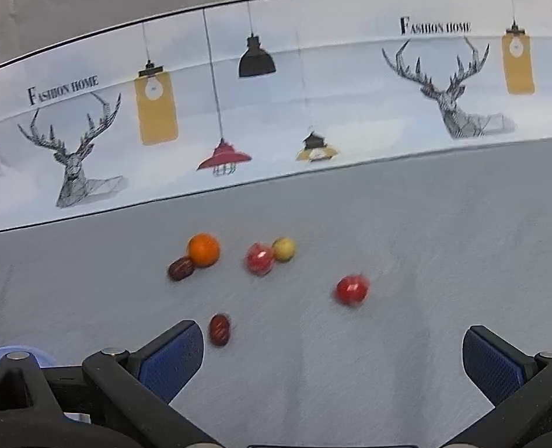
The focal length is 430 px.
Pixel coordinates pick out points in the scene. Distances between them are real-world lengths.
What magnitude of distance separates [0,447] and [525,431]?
0.086 metres

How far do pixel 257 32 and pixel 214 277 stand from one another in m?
0.382

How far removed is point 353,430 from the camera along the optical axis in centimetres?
32.1

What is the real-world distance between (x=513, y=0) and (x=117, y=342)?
787 mm

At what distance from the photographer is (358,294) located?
41.3cm

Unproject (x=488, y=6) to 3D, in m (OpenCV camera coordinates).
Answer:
(0.347, -0.373, 0.609)

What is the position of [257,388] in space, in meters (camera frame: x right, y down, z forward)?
(-0.019, 0.144, 0.367)

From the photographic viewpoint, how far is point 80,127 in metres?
0.661

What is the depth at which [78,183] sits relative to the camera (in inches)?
25.66

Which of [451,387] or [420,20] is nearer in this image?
[451,387]

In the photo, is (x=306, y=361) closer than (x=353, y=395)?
No

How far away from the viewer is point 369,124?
0.654 metres

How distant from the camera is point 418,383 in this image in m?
0.342

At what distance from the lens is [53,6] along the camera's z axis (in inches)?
22.53

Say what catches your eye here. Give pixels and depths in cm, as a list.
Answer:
- grey sheet (513, 244): 44.2 cm

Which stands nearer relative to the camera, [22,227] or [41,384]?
[41,384]

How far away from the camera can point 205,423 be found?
0.346m

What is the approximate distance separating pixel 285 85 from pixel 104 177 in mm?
319
